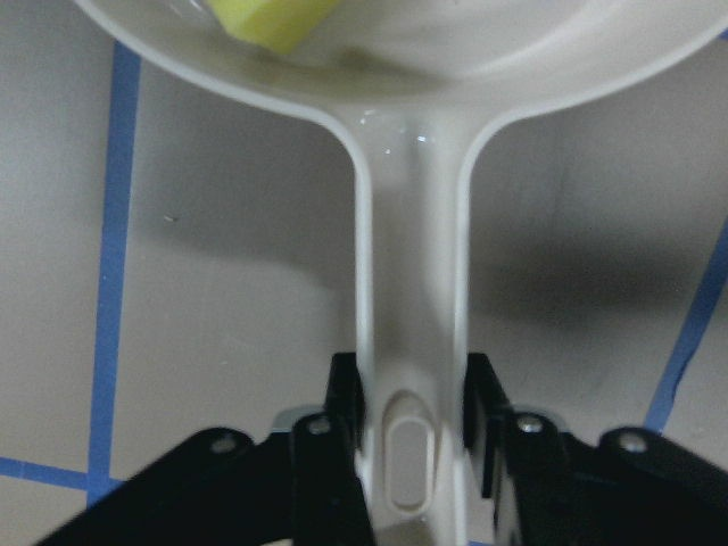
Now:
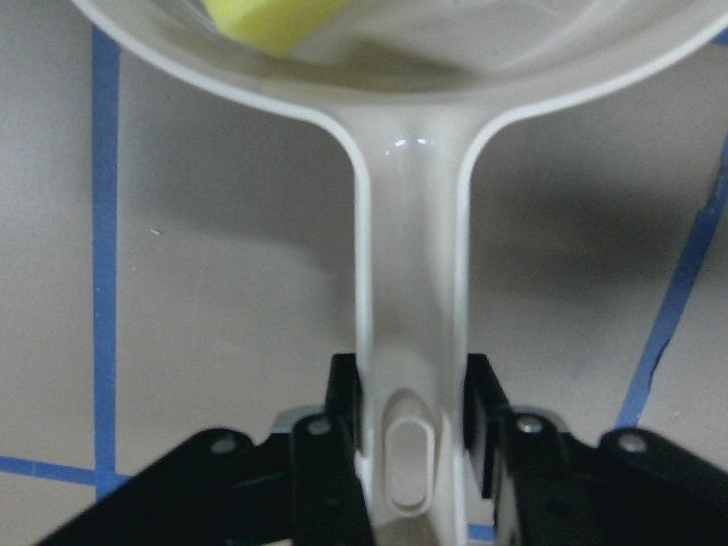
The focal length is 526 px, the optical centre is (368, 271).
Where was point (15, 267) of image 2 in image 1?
[23, 271]
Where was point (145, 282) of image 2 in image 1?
[149, 292]
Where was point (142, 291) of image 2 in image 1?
[146, 301]
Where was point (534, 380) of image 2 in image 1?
hidden
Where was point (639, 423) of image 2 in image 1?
hidden
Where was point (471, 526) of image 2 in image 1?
out of view
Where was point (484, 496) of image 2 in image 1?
on the gripper
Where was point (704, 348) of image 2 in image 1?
out of view
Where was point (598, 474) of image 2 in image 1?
on the gripper
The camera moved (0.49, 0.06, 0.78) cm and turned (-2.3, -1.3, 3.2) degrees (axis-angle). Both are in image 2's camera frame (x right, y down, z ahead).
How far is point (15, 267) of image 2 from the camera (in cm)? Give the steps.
In image 1: (23, 271)
Lens distortion: small
Without the rotation = (23, 271) rotated by (2.3, 1.3, -3.2) degrees = (40, 269)
Shift in x = 40 − 15 = 25 px
Pixels from centre = 40 − 368 = -328 px
Depth = (focal length × move right − pixels from centre × move ahead) / shift = (526 × 0.49 − (-328) × 0.78) / 25 = (257.74 − (-255.84)) / 25 = 513.58 / 25 = 20.5 cm
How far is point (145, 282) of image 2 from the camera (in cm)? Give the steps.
In image 1: (149, 292)
Lens distortion: small
Without the rotation = (149, 292) rotated by (2.3, 1.3, -3.2) degrees = (164, 283)
Shift in x = 164 − 145 = 19 px
Pixels from centre = 164 − 368 = -204 px
Depth = (focal length × move right − pixels from centre × move ahead) / shift = (526 × 0.49 − (-204) × 0.78) / 19 = (257.74 − (-159.12)) / 19 = 416.86 / 19 = 21.9 cm
